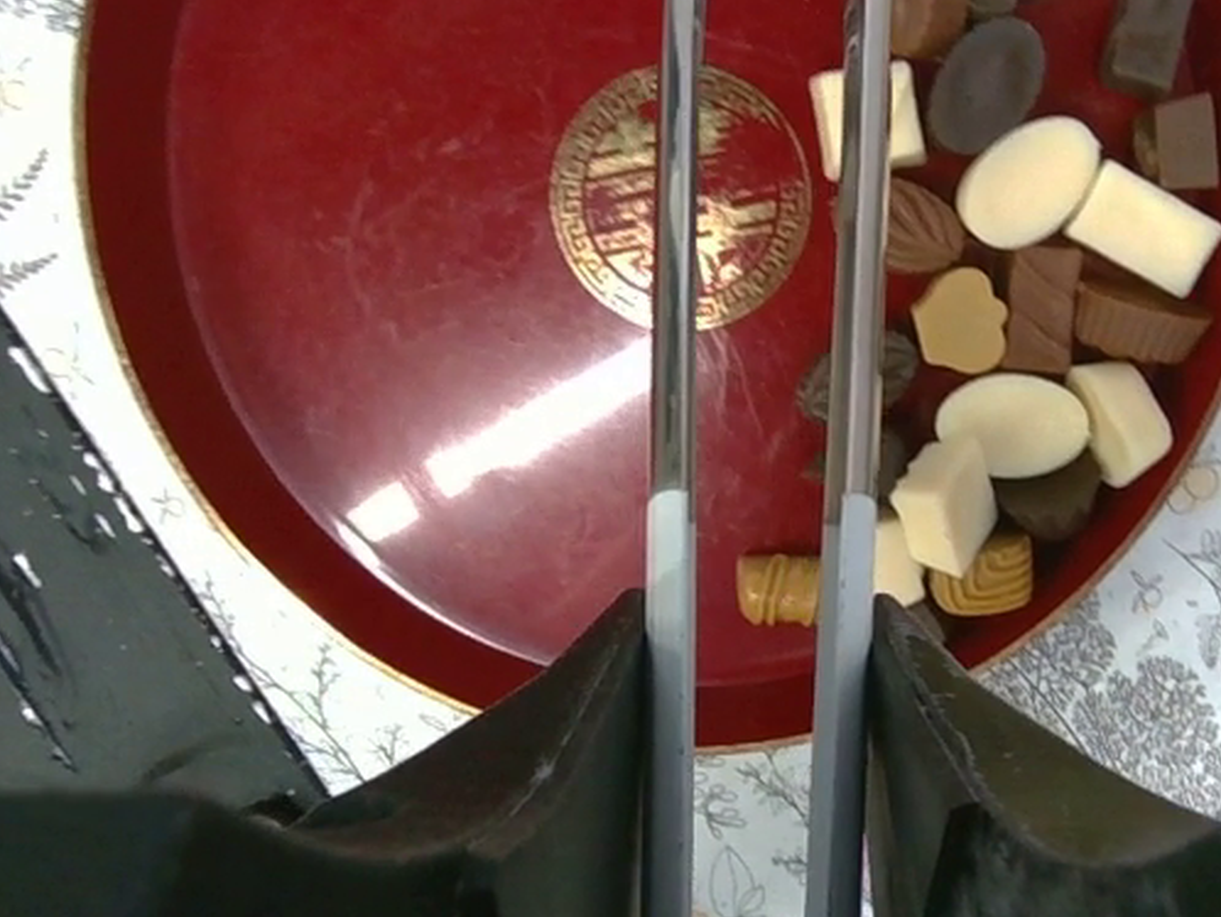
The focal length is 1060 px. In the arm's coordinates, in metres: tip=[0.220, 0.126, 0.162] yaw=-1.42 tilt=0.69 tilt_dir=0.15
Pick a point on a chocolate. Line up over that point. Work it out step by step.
Chocolate: at (989, 79)
Spot straight below the gripper: (768, 446)
Gap right in the image: about 0.057 m
Gap up in the image: about 0.096 m
Image right, in the arm's axes = (cos(yaw), sin(yaw)) = (cos(-1.42), sin(-1.42)) = (0.150, -0.989)
Image up, in the arm's axes = (-sin(yaw), cos(yaw)) = (0.989, 0.150)
Move = gap right * image right + gap up * image up = 0.057 * (0.150, -0.989) + 0.096 * (0.989, 0.150) = (0.103, -0.042) m
Target = tip + move = (0.220, 0.126) + (0.103, -0.042) = (0.323, 0.084) m
Distance to move = sqrt(0.103^2 + (-0.042)^2) = 0.111 m
Lined up before moving (within 0.02 m)? 0.111 >= 0.02, so no
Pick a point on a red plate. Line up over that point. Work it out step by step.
Red plate: at (376, 42)
Spot straight below the gripper: (768, 446)
Gap right in the image: about -0.103 m
Gap up in the image: about 0.111 m
Image right, in the arm's axes = (cos(yaw), sin(yaw)) = (cos(-1.42), sin(-1.42)) = (0.150, -0.989)
Image up, in the arm's axes = (-sin(yaw), cos(yaw)) = (0.989, 0.150)
Move = gap right * image right + gap up * image up = -0.103 * (0.150, -0.989) + 0.111 * (0.989, 0.150) = (0.094, 0.119) m
Target = tip + move = (0.220, 0.126) + (0.094, 0.119) = (0.314, 0.245) m
Distance to move = sqrt(0.094^2 + 0.119^2) = 0.152 m
Lined up before moving (within 0.02 m)? 0.152 >= 0.02, so no
